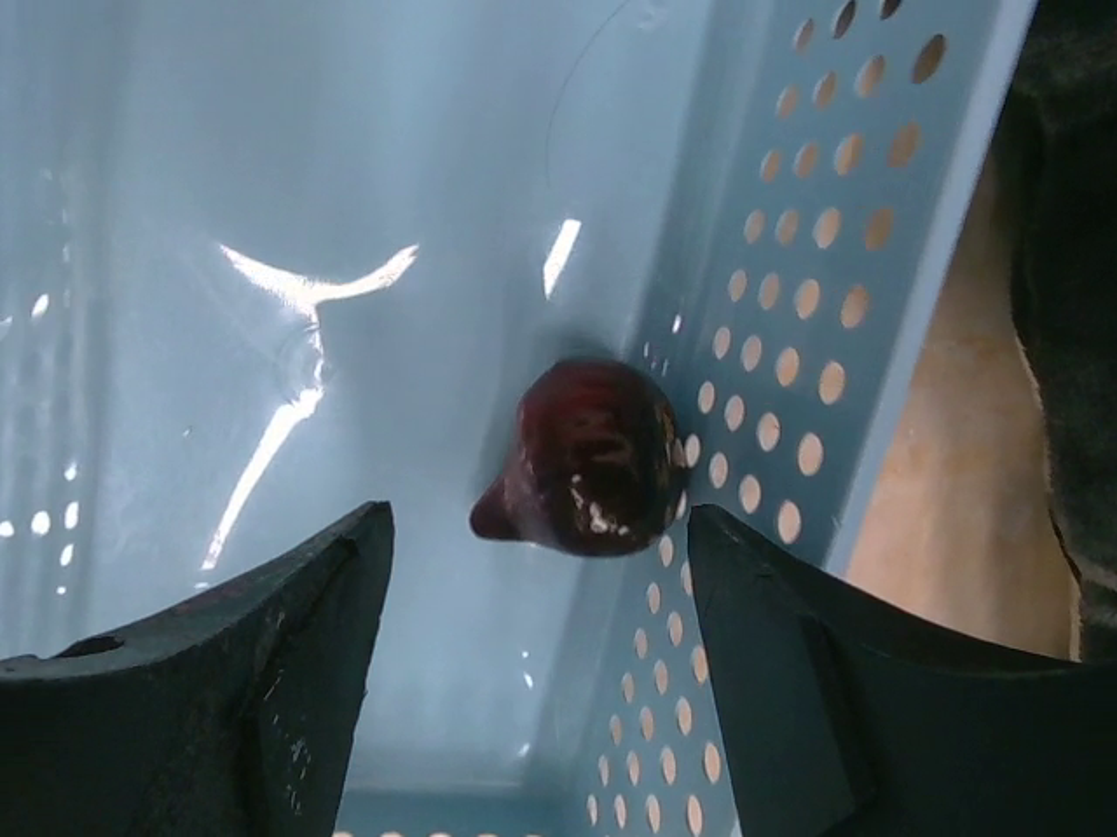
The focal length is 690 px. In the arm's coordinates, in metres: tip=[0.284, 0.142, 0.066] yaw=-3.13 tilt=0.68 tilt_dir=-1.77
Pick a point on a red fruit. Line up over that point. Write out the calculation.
Red fruit: at (590, 480)
Where the gripper would land: (530, 494)
Offset right in the image ~ 0.014 m
Offset up in the image ~ 0.005 m
Image right, in the arm's axes = (cos(yaw), sin(yaw)) = (cos(-3.13), sin(-3.13)) = (-1.000, -0.012)
Image up, in the arm's axes = (-sin(yaw), cos(yaw)) = (0.012, -1.000)
Move = offset right * image right + offset up * image up = 0.014 * (-1.000, -0.012) + 0.005 * (0.012, -1.000) = (-0.014, -0.005) m
Goal = tip + move = (0.284, 0.142) + (-0.014, -0.005) = (0.270, 0.137) m
Length of the move = sqrt((-0.014)**2 + (-0.005)**2) = 0.015 m
Lined up before moving (within 0.02 m)? 0.015 < 0.02, so yes
